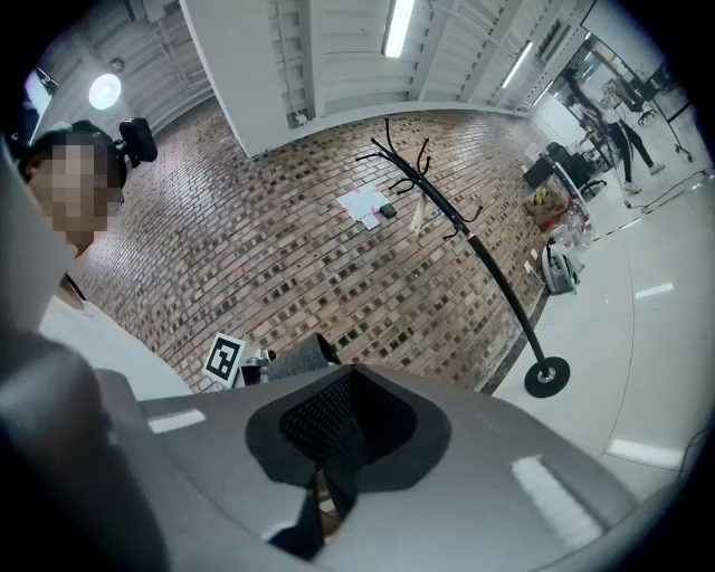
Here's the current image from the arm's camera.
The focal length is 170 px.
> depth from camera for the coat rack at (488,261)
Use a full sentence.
The photo places the coat rack at (488,261) at a depth of 689 mm.
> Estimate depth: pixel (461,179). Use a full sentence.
In this image, the depth of pixel (461,179) is roughly 1231 mm.
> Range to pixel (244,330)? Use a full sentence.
Pixel (244,330) appears at a camera distance of 829 mm.
